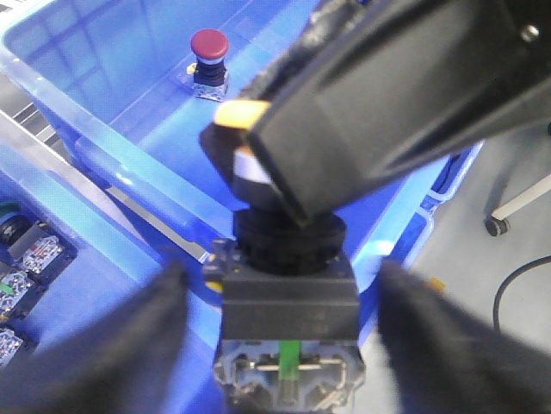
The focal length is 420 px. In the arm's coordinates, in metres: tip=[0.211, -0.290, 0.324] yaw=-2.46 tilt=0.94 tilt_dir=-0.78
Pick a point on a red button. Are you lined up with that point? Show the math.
Red button: at (209, 42)
Spot straight below the gripper: (274, 310)
Offset right in the picture ≈ -0.087 m
Offset up in the picture ≈ 0.318 m
Picture right, in the arm's axes = (cos(yaw), sin(yaw)) = (cos(-2.46), sin(-2.46)) = (-0.777, -0.630)
Picture up, in the arm's axes = (-sin(yaw), cos(yaw)) = (0.630, -0.777)
Move = offset right · picture right + offset up · picture up = -0.087 · (-0.777, -0.630) + 0.318 · (0.630, -0.777) = (0.268, -0.192) m
Target = tip + move = (0.211, -0.290) + (0.268, -0.192) = (0.479, -0.482) m
Length of the move = √(0.268² + (-0.192)²) = 0.330 m
Lined up (within 0.02 m)? 0.330 ≥ 0.02, so no
